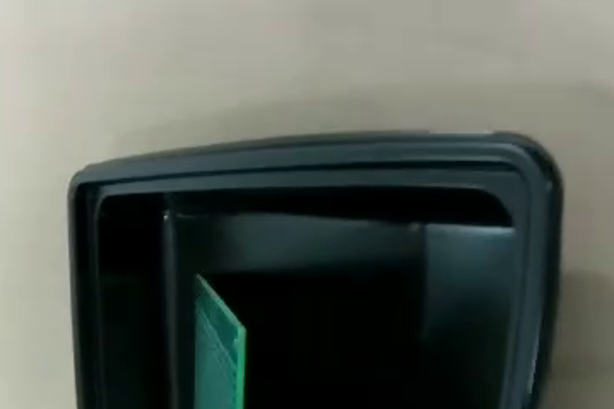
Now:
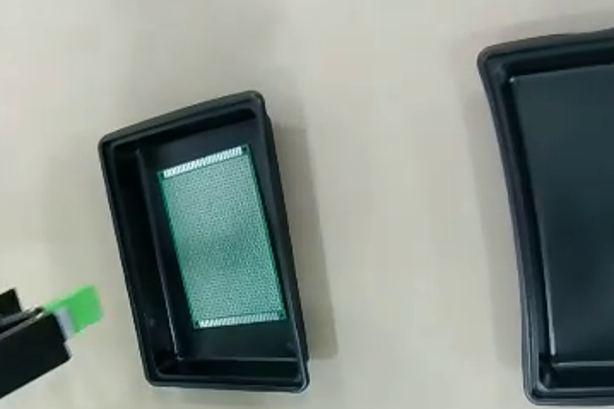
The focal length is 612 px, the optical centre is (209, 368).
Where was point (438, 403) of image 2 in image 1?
out of view
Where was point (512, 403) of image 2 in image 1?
out of view
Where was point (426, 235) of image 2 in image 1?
out of view
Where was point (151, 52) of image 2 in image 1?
out of view
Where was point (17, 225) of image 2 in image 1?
out of view
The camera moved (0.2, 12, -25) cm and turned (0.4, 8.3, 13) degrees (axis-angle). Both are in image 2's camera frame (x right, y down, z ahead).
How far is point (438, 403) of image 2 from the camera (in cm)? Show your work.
Same point in image 1: out of view, so can't triangulate
Depth ≈ 36.6 cm
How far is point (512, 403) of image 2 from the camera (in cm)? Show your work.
Same point in image 1: out of view, so can't triangulate
Depth ≈ 33.7 cm
